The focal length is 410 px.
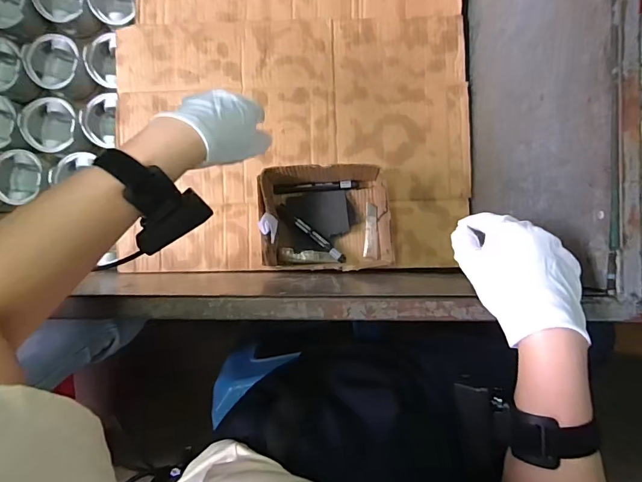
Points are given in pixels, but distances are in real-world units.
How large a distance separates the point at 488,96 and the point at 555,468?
0.555 m

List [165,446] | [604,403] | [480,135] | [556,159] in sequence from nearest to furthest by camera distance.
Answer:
[556,159] < [480,135] < [165,446] < [604,403]

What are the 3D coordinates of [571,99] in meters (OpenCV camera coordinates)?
(0.262, -0.148, 0.428)

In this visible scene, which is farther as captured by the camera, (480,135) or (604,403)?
(604,403)

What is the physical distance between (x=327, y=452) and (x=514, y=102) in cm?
50.5

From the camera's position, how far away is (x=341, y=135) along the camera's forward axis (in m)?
0.736

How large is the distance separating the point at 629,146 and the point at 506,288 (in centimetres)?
16.8

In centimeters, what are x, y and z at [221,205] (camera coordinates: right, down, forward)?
(-18.0, -6.4, 74.4)

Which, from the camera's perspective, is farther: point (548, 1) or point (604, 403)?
point (604, 403)

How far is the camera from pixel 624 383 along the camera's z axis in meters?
1.132

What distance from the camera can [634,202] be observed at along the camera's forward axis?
354mm

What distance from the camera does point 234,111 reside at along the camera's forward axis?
0.393m

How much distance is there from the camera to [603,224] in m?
0.372

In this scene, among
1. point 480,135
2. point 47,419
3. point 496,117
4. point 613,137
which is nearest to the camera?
point 47,419

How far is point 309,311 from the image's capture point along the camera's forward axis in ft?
1.180

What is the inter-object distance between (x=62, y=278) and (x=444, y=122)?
63.6 centimetres

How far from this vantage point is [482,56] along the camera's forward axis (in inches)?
27.23

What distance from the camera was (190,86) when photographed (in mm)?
743

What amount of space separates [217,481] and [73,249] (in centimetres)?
21.7

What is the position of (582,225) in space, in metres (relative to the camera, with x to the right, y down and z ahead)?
(0.259, -0.016, 0.407)

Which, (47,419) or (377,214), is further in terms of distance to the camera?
(377,214)

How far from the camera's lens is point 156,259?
0.740 m

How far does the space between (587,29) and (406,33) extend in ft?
1.290
